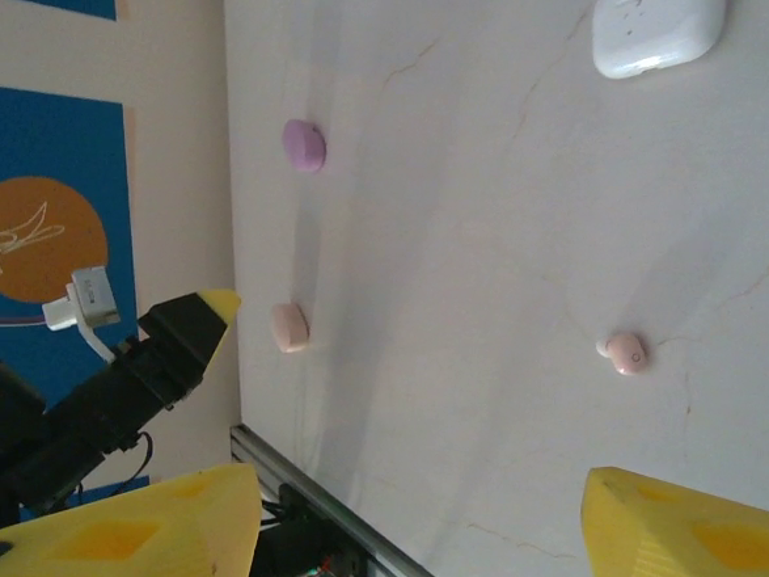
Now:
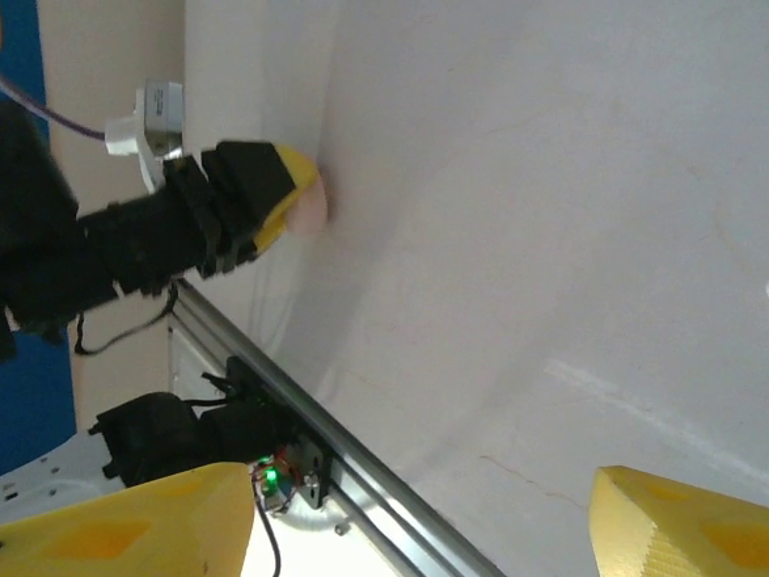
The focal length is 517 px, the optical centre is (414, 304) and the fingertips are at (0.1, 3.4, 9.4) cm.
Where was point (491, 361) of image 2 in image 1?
[460, 442]
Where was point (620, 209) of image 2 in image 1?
[511, 311]
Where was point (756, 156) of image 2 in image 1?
[574, 262]
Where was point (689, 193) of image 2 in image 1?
[546, 293]
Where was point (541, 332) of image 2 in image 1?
[486, 412]
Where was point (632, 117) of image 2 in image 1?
[506, 249]
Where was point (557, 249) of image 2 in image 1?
[483, 348]
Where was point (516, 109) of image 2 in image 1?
[442, 255]
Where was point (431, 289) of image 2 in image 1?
[412, 396]
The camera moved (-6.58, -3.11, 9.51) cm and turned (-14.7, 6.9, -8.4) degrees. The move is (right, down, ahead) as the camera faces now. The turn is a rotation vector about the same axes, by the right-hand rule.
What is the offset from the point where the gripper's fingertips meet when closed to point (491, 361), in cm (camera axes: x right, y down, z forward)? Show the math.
In image 1: (460, 442)
Lens distortion: small
With the camera's turn undone = (460, 442) rotated by (14.7, -6.9, 8.4) degrees = (387, 307)
Parallax in x = 387 - 491 = -104 px
Pixels from centre = 387 - 414 = -27 px
Depth = (focal length * move right - pixels from centre * move ahead) / parallax = (517 * (-6.58) - (-27) * 9.51) / (-104) = (-3401.86 - (-256.77)) / (-104) = -3145.09 / (-104) = 30.2 cm
Right of the camera = (x - centre x) * depth / focal length = (491 - 414) * 30.2 / 517 = 4.5 cm
Down from the camera = (y - centre y) * depth / focal length = (361 - 304) * 30.2 / 517 = 3.3 cm
From the fingertips = (right, down, depth) - fingertips = (4.5, 3.3, 30.2) - (0.1, 3.4, 9.4) = (4.4, -0.1, 20.8) cm
If I closed now, would that point be between the fingertips? no
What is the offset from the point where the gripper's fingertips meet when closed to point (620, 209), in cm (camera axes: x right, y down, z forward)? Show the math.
In image 1: (511, 311)
Lens distortion: small
With the camera's turn undone = (511, 311) rotated by (14.7, -6.9, 8.4) degrees = (457, 187)
Parallax in x = 457 - 620 = -163 px
Pixels from centre = 457 - 414 = 43 px
Depth = (focal length * move right - pixels from centre * move ahead) / parallax = (517 * (-6.58) - 43 * 9.51) / (-163) = (-3401.86 - 408.93) / (-163) = -3810.79 / (-163) = 23.4 cm
Right of the camera = (x - centre x) * depth / focal length = (620 - 414) * 23.4 / 517 = 9.3 cm
Down from the camera = (y - centre y) * depth / focal length = (209 - 304) * 23.4 / 517 = -4.3 cm
From the fingertips = (right, down, depth) - fingertips = (9.3, -4.3, 23.4) - (0.1, 3.4, 9.4) = (9.2, -7.7, 14.0) cm
If I closed now, would that point be between the fingertips? no
